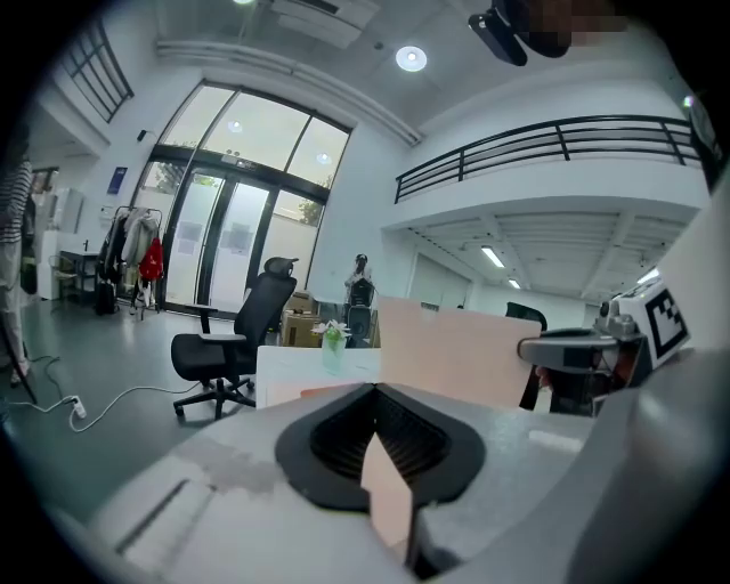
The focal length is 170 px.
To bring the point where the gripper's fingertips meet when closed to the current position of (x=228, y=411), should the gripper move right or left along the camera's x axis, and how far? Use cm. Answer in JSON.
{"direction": "left", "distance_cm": 99.5}

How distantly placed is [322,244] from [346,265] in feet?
1.866

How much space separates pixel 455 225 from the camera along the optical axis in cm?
281.7

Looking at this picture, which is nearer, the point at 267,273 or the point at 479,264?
the point at 267,273

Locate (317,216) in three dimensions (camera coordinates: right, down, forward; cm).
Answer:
(-96.5, -148.6, 293.6)

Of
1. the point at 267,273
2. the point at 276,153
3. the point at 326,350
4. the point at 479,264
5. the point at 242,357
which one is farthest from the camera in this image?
the point at 479,264

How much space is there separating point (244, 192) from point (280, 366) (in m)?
3.176

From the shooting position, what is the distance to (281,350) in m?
0.547

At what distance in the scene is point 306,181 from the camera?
2630 millimetres

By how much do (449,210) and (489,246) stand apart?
1189 millimetres

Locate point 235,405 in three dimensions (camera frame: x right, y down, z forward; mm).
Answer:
(-985, 801, 943)

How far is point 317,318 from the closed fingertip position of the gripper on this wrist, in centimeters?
231.7

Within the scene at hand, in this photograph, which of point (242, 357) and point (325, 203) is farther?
point (325, 203)

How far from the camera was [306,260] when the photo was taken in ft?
9.703

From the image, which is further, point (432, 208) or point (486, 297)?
point (486, 297)

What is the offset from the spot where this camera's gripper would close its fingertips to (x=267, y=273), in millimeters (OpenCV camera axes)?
(-795, -232, 1092)

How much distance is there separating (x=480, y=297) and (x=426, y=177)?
4268 mm

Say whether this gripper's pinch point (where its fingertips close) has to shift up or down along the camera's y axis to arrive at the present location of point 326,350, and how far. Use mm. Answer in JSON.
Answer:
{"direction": "down", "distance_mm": 118}

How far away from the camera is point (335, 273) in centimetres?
303.3

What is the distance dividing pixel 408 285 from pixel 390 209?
1.757 m

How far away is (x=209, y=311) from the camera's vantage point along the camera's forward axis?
0.944 metres

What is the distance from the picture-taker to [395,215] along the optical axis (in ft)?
9.999

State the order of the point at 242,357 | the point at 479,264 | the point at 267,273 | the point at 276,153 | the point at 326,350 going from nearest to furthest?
the point at 326,350, the point at 242,357, the point at 267,273, the point at 276,153, the point at 479,264

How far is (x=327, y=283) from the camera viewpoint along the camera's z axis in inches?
117.72

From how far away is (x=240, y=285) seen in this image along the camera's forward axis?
2.454 metres

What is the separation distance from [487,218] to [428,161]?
5.287 feet

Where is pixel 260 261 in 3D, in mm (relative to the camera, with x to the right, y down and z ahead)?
(-1823, -580, 2562)
